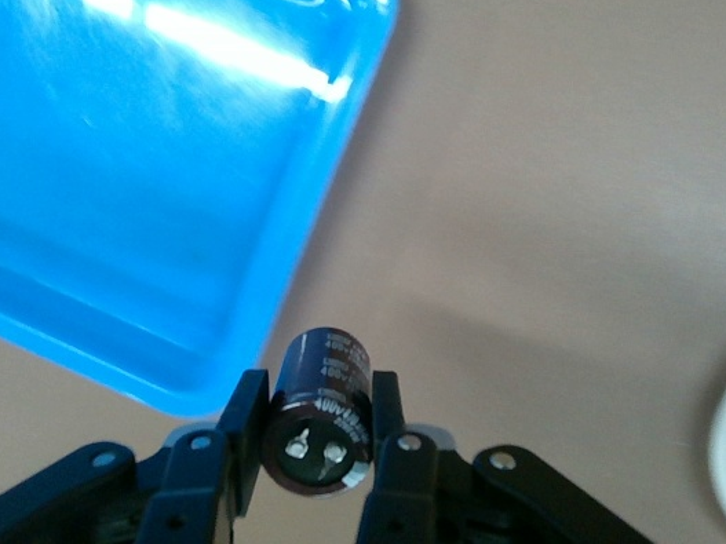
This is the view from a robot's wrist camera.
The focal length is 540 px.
Operator: Say the depth of the tray located at column 143, row 61. Use centimetres. Round it.
Robot: 29 centimetres.
Operator: wondering how long the small black cylindrical capacitor located at column 317, row 434 is
Use centimetres. Round it.
Robot: 5 centimetres.
Operator: What's the distance from my viewpoint to the small black cylindrical capacitor located at column 317, row 434, in centimetres? Round it.
Robot: 14 centimetres.
